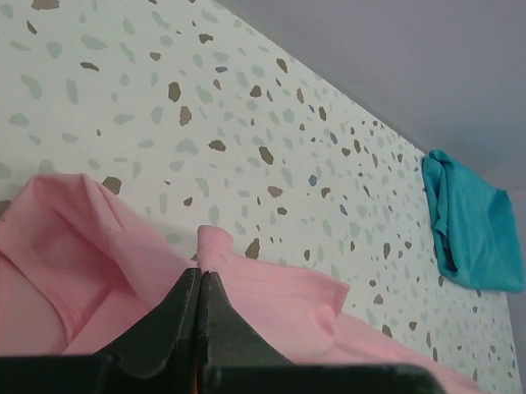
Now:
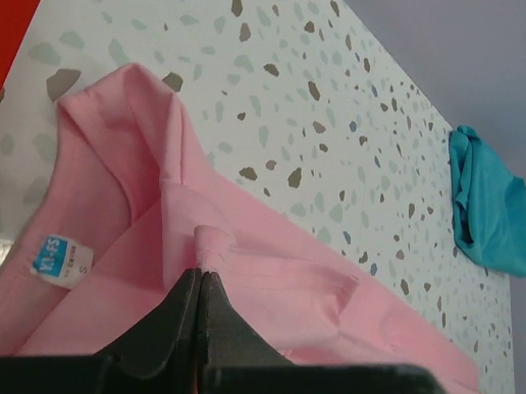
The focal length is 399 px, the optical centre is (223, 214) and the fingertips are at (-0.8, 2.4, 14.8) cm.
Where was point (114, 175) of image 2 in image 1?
[46, 296]
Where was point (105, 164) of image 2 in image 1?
[35, 285]
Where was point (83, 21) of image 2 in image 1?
[9, 150]
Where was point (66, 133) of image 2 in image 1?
out of view
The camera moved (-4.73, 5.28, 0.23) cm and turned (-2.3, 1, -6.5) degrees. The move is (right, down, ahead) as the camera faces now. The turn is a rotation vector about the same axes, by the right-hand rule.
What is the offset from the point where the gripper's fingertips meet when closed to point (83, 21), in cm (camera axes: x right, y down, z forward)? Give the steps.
Same point in image 1: (9, 150)
Lens distortion: small
Without the rotation = (9, 150) rotated by (2.3, -1, 6.5) degrees = (8, 108)
Parallax in y = 108 - 21 = 87 px
Pixels from centre = 108 - 214 = -106 px
Depth = (focal length · move down - pixels from centre · move ahead) / parallax = (399 · 5.28 - (-106) · 0.23) / 87 = (2106.72 - (-24.38)) / 87 = 2131.1 / 87 = 24.5 cm
Right of the camera ≈ -8.7 cm
Down from the camera ≈ -12.0 cm
Offset = (right, down, depth) - fingertips = (-8.7, -12.0, 24.5) - (-0.8, 2.4, 14.8) = (-7.9, -14.4, 9.7) cm
Between the fingers? no
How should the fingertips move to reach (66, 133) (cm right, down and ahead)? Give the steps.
Same point in image 1: out of view, so can't triangulate
Depth by eye ≈ 22.5 cm
Right of the camera = (x - centre x) · depth / focal length = (66 - 223) · 22.5 / 399 = -8.9 cm
Down from the camera = (y - centre y) · depth / focal length = (133 - 214) · 22.5 / 399 = -4.6 cm
Offset = (right, down, depth) - fingertips = (-8.9, -4.6, 22.5) - (-0.8, 2.4, 14.8) = (-8.1, -7.0, 7.7) cm
Between the fingers? no
